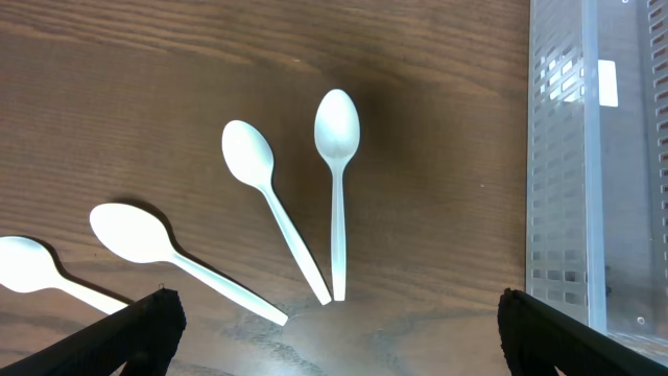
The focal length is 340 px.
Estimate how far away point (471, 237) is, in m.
0.274
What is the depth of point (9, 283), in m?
0.254
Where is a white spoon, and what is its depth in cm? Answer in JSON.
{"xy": [337, 121], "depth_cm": 28.0}
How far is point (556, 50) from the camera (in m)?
0.256
